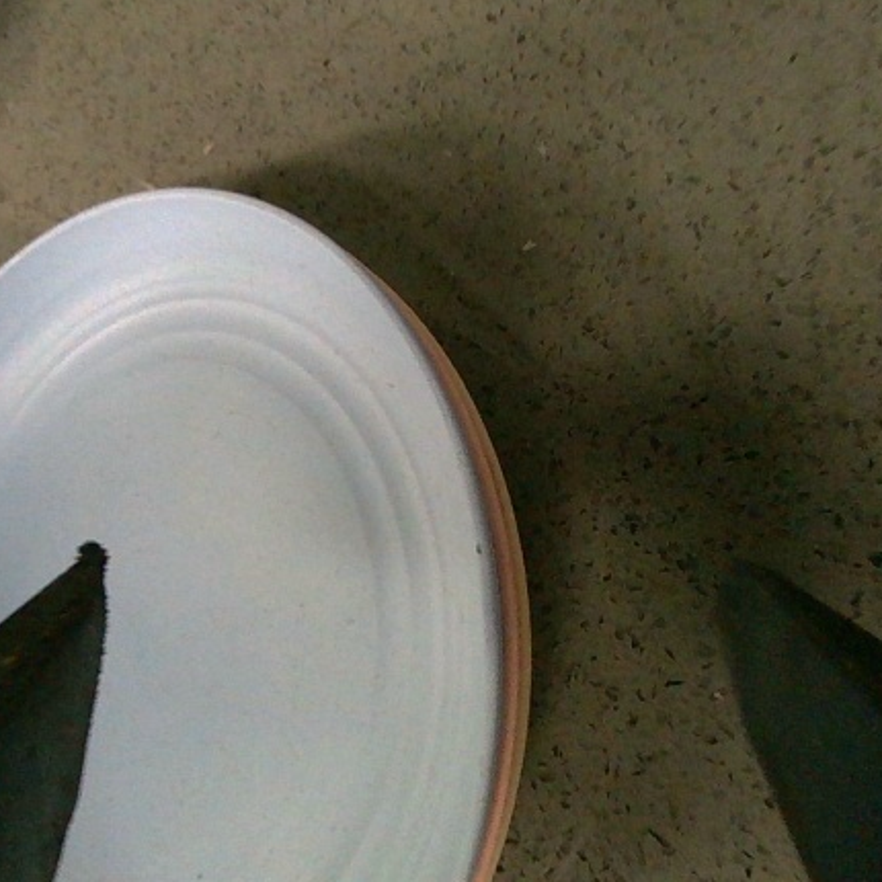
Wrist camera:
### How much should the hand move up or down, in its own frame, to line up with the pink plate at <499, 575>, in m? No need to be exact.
0.03 m down

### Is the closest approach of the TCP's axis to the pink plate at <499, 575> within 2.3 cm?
no

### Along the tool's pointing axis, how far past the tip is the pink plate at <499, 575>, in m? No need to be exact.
0.04 m

